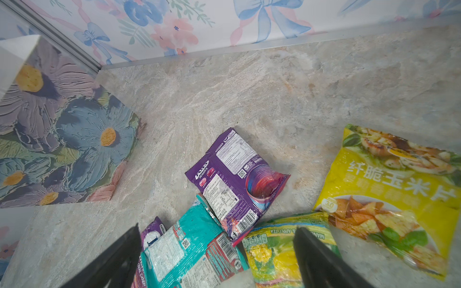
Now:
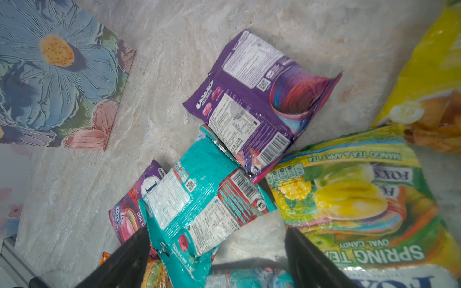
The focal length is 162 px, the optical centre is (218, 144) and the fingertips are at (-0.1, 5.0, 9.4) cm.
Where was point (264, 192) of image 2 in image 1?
[240, 253]
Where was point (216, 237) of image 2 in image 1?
out of view
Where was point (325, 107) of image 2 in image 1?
[284, 191]
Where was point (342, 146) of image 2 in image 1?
[291, 224]
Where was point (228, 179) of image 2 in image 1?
[214, 241]
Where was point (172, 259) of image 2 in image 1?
out of view
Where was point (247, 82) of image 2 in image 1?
[231, 169]
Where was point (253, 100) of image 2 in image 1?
[235, 183]
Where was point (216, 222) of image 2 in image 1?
[203, 277]
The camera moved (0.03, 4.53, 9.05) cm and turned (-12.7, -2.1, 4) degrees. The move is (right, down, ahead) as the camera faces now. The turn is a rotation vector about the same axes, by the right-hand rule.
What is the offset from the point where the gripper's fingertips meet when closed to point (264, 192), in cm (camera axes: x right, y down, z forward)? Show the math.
Match in image 1: (240, 253)
Lens distortion: small
Without the rotation = (240, 253) rotated by (12.7, 2.1, -4) degrees = (249, 206)
Shift in x = 249 - 264 = -15 px
Pixels from centre = 249 - 218 = 31 px
Depth = (focal length * move right - pixels from centre * move ahead) / shift = (162 * 0.03 - 31 * 9.05) / (-15) = (4.86 - 280.55) / (-15) = -275.69 / (-15) = 18.4 cm
Right of the camera ≈ 5.3 cm
Down from the camera ≈ 5.2 cm
Offset = (right, down, depth) - fingertips = (5.3, 5.2, 18.4) - (-0.1, 5.0, 9.4) = (5.4, 0.2, 9.0) cm
Between the fingers? no
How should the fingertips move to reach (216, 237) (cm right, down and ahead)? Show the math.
Match in image 1: out of view, so can't triangulate
Depth ≈ 17.9 cm
Right of the camera ≈ -0.2 cm
Down from the camera ≈ 9.7 cm
Offset = (right, down, depth) - fingertips = (-0.2, 9.7, 17.9) - (-0.1, 5.0, 9.4) = (-0.1, 4.7, 8.5) cm
Between the fingers? no
